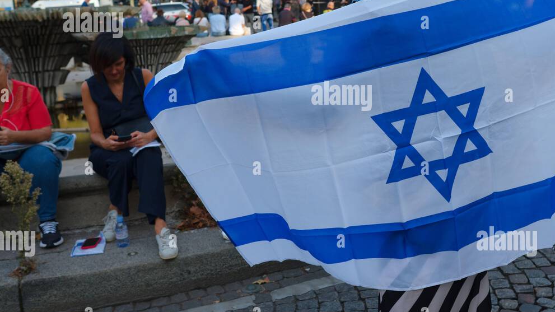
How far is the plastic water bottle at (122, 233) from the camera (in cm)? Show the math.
Endpoints: (119, 215), (123, 247)
True span ~ 22.9 cm
Span in pixels = sqrt((123 - 119)**2 + (247 - 215)**2) = 32 px
Focal length ~ 660 px
Distance from the camera = focal length * true span / span in pixels = 660 * 22.9 / 32 = 472.3 cm
